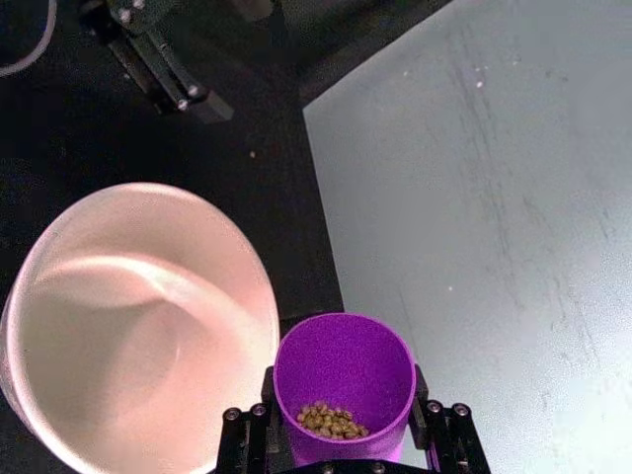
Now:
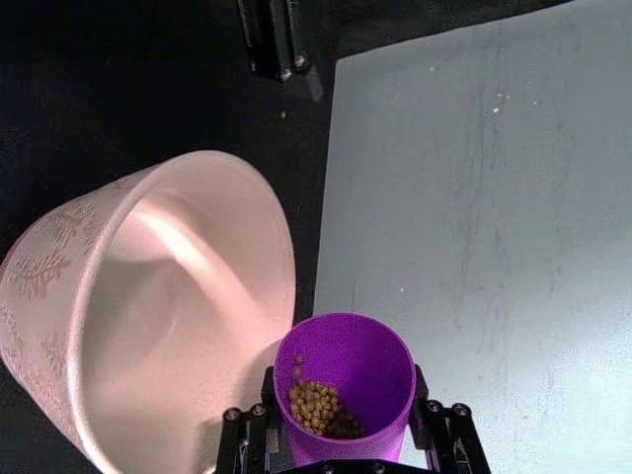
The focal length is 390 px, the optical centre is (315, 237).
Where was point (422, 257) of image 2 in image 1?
[458, 249]
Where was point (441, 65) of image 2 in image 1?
[413, 66]
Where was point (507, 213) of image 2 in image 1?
[528, 177]
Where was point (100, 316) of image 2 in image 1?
[98, 360]
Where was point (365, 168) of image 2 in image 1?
[376, 184]
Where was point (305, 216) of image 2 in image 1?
[308, 239]
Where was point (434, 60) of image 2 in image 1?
[405, 64]
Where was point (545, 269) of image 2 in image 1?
[591, 217]
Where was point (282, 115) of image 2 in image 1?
[252, 154]
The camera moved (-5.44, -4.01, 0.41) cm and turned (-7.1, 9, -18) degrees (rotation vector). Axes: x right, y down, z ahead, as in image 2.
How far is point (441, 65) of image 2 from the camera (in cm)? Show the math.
Same point in image 1: (413, 66)
Lens distortion: small
Corrected for the turn = (413, 66) rotated by (7.1, -9, 18) degrees = (411, 44)
Parallax in x = 411 − 441 = -30 px
Pixels from centre = 411 − 315 = 96 px
Depth = (focal length × move right − pixels from centre × move ahead) ÷ parallax = (390 × (-5.44) − 96 × 0.41) ÷ (-30) = (-2121.6 − 39.36) ÷ (-30) = -2160.96 ÷ (-30) = 72.0 cm
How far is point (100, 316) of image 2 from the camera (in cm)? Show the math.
Same point in image 1: (98, 360)
Lens distortion: small
Corrected for the turn = (98, 360) rotated by (7.1, -9, 18) degrees = (-8, 231)
Parallax in x = -8 − 100 = -108 px
Pixels from centre = -8 − 315 = -323 px
Depth = (focal length × move right − pixels from centre × move ahead) ÷ parallax = (390 × (-5.44) − (-323) × 0.41) ÷ (-108) = (-2121.6 − (-132.43)) ÷ (-108) = -1989.17 ÷ (-108) = 18.4 cm
